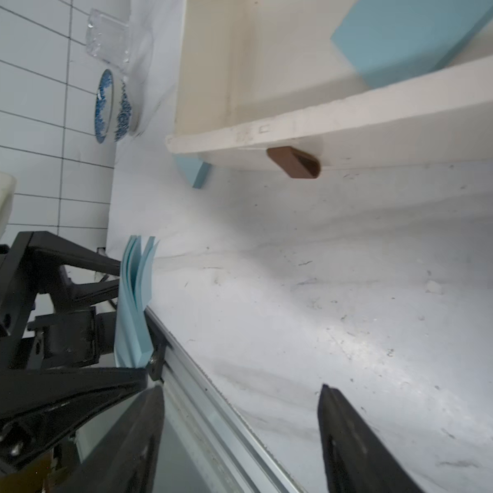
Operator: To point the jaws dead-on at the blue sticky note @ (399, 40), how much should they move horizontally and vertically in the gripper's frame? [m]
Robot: 0.094m right, then 0.118m up
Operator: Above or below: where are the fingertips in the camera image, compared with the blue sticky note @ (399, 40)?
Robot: below
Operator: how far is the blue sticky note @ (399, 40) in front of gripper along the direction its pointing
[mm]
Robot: around 135mm
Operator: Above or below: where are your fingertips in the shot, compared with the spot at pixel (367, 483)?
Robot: above
